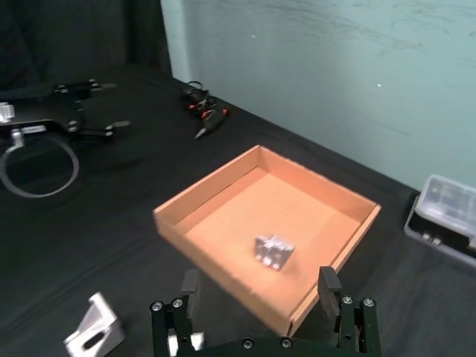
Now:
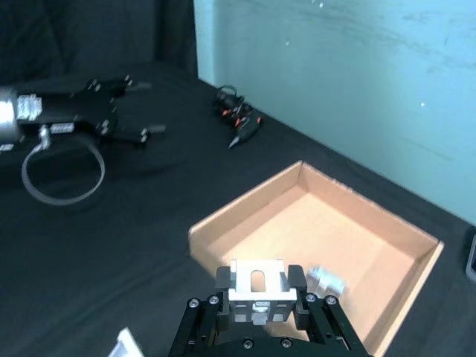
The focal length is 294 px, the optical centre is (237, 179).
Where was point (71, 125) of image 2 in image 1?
[40, 125]
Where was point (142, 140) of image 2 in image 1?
[107, 135]
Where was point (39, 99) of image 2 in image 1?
[11, 106]
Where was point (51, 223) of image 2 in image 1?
[32, 217]
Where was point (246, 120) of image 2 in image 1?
[211, 111]
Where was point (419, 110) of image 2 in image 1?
[377, 91]
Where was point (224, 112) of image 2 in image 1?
[191, 106]
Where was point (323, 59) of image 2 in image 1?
[287, 49]
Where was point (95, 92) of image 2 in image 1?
[62, 95]
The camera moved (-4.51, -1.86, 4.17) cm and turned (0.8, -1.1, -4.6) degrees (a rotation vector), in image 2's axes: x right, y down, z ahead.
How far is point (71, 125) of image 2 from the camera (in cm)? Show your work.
Match in image 1: (40, 125)
Lens distortion: small
With the camera's turn undone = (40, 125) rotated by (-0.8, 1.1, 4.6) degrees = (53, 115)
Shift in x = 53 - 71 = -18 px
Pixels from centre = 53 - 237 = -184 px
Depth = (focal length * move right - pixels from centre * move ahead) / shift = (294 * (-4.51) - (-184) * 4.17) / (-18) = (-1325.94 - (-767.28)) / (-18) = -558.66 / (-18) = 31.0 cm
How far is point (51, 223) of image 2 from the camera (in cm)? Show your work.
Match in image 1: (32, 217)
Lens distortion: small
With the camera's turn undone = (32, 217) rotated by (-0.8, 1.1, 4.6) degrees = (37, 204)
Shift in y = 204 - 223 = -19 px
Pixels from centre = 204 - 179 = 25 px
Depth = (focal length * move down - pixels from centre * move ahead) / shift = (294 * (-1.86) - 25 * 4.17) / (-19) = (-546.84 - 104.25) / (-19) = -651.09 / (-19) = 34.3 cm
